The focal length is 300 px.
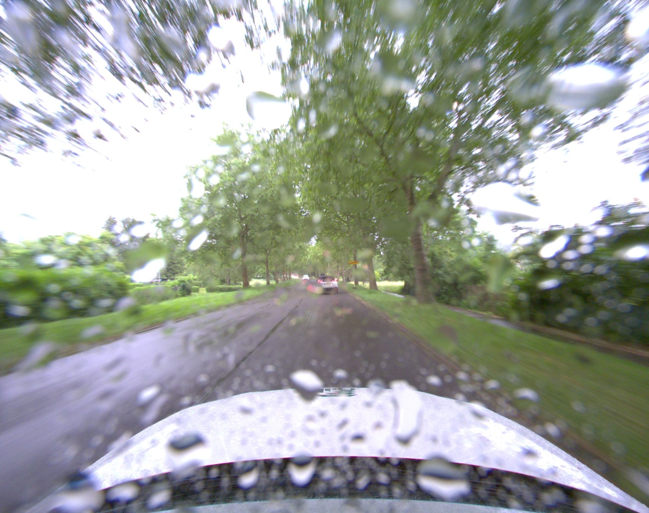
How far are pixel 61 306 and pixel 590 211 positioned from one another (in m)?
24.1

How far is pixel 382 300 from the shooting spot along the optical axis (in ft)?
49.0

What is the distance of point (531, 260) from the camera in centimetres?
1390

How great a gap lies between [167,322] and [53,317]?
8.98 meters

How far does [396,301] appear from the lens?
14.3 meters

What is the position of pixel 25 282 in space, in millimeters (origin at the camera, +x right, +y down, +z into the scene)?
(-13410, 1192, 13456)

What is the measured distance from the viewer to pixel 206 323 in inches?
394

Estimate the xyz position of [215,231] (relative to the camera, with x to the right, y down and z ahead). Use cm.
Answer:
(-1221, -269, 3382)

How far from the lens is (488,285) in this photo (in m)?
20.5

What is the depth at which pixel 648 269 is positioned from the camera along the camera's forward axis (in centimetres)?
1024

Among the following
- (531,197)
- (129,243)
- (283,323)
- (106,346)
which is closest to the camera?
(106,346)

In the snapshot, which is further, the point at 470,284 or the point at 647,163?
the point at 470,284

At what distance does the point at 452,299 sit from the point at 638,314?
13922 mm

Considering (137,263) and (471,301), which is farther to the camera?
(137,263)

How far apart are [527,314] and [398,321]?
432 inches

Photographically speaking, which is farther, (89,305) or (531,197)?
(89,305)

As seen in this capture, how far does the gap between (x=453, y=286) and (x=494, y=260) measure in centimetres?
378

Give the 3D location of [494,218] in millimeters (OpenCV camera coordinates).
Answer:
(6471, -1387, 11460)

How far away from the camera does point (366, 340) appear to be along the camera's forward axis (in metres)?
6.71

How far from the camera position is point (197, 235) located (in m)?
26.1

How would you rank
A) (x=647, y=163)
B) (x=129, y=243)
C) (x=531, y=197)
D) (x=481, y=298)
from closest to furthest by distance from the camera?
(x=647, y=163) → (x=531, y=197) → (x=481, y=298) → (x=129, y=243)

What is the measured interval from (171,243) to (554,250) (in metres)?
30.7

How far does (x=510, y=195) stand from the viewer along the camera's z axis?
10394 mm
